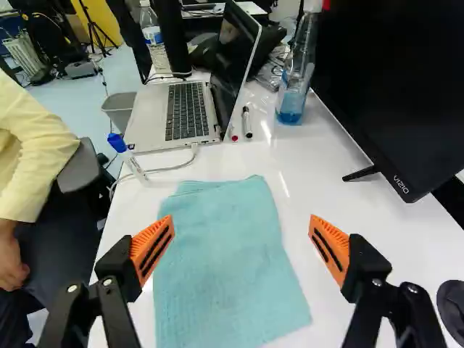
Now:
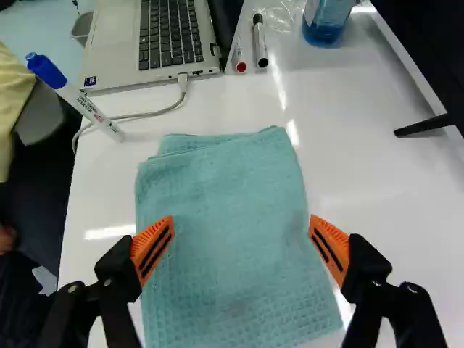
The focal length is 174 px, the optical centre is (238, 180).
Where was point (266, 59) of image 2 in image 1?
[251, 133]
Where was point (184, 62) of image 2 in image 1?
[196, 135]
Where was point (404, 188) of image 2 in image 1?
[352, 217]
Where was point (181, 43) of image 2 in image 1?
[194, 123]
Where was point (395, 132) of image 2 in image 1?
[343, 178]
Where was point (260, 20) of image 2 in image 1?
[247, 110]
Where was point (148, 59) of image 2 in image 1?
[171, 134]
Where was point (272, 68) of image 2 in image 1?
[256, 138]
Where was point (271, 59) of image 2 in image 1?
[254, 132]
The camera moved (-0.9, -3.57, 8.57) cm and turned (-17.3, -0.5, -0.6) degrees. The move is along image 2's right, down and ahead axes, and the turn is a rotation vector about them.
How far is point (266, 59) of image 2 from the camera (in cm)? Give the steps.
Match in image 1: (251, 133)
Lens distortion: small
Without the rotation = (251, 133) rotated by (17.3, 0.5, 0.6) degrees = (255, 70)
Shift in x = 255 - 266 = -11 px
Pixels from centre = 255 - 238 = 17 px
Depth = (focal length · move right - pixels from centre · move ahead) / shift = (174 · (-0.9) - 17 · 8.57) / (-11) = (-156.6 - 145.69) / (-11) = -302.29 / (-11) = 27.5 cm
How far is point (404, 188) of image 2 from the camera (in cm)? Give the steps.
Match in image 1: (352, 217)
Lens distortion: small
Without the rotation = (352, 217) rotated by (17.3, 0.5, 0.6) degrees = (352, 165)
Shift in x = 352 - 404 = -52 px
Pixels from centre = 352 - 238 = 114 px
Depth = (focal length · move right - pixels from centre · move ahead) / shift = (174 · (-0.9) - 114 · 8.57) / (-52) = (-156.6 - 976.98) / (-52) = -1133.58 / (-52) = 21.8 cm
